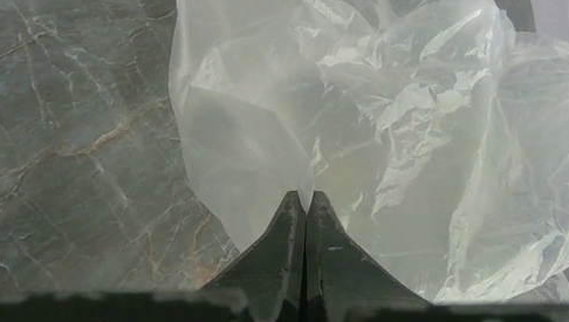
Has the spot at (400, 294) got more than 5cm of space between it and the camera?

Yes.

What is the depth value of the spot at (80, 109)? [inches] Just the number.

7.2

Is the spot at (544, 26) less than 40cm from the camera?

No.

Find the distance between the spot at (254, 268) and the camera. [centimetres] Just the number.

9.1

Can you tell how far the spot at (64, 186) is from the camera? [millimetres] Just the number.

177

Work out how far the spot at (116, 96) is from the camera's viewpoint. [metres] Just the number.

0.193

